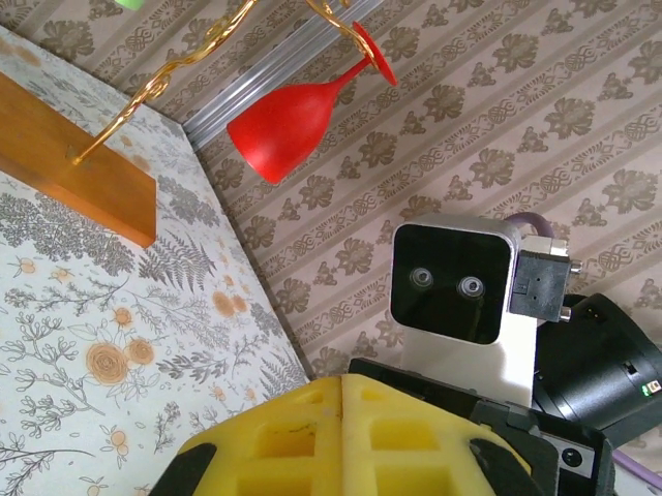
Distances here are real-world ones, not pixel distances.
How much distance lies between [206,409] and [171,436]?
59 millimetres

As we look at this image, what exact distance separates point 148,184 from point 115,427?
32.0 cm

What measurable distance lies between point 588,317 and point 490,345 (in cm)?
8.9

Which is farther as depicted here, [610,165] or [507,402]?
[610,165]

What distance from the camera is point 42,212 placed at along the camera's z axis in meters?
0.382

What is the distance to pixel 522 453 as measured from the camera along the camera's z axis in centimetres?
11.3

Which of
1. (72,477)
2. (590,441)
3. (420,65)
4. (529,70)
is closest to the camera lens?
(590,441)

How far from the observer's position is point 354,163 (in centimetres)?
72.4

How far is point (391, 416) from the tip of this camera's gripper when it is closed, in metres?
0.024

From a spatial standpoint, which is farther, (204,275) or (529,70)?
(529,70)

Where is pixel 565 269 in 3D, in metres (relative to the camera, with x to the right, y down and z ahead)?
(0.075, 0.007, 0.131)

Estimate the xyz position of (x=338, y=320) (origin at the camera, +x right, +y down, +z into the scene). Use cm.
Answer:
(0.7, 12.6, 70.6)

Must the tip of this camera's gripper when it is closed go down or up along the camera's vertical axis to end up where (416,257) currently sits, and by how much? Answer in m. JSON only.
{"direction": "up", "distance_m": 0.031}

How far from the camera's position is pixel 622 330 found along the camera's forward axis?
0.188m

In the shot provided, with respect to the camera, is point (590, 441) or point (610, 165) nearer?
point (590, 441)

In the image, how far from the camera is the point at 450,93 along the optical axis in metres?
0.681

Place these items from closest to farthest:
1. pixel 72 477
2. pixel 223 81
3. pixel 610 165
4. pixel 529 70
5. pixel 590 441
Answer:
pixel 590 441 < pixel 72 477 < pixel 610 165 < pixel 529 70 < pixel 223 81

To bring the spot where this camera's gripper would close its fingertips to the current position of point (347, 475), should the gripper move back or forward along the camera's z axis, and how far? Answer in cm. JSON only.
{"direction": "back", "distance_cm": 3.8}

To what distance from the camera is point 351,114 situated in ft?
2.412

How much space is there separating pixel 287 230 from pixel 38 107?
416 mm

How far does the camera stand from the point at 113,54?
61.1 centimetres

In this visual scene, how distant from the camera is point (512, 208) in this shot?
0.632 meters

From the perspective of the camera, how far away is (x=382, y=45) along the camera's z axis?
728mm

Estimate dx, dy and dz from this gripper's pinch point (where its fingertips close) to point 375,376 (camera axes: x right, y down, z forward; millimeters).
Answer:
(14, 15, 61)

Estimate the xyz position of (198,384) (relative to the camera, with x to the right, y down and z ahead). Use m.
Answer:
(-0.147, 0.147, 0.432)

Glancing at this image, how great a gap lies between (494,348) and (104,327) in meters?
0.355

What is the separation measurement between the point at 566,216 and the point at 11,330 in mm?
676
